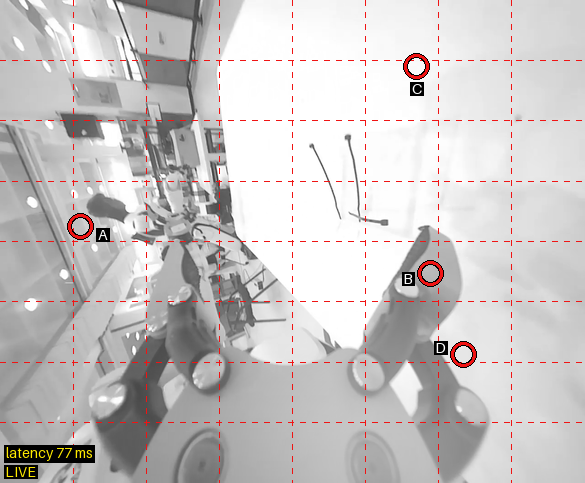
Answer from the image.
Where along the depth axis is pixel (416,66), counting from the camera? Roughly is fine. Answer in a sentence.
The distance from the camera to pixel (416,66) comes out to 0.15 m.
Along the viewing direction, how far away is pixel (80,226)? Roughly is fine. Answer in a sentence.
The distance between the lens and pixel (80,226) is 4.14 m.
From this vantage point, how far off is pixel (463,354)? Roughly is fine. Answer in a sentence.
In camera coordinates, pixel (463,354) has a depth of 0.16 m.
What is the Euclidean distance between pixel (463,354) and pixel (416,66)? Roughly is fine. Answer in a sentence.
Pixel (463,354) and pixel (416,66) are 0.23 m apart.
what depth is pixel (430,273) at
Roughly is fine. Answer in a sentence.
The camera is separated from pixel (430,273) by 0.08 m.
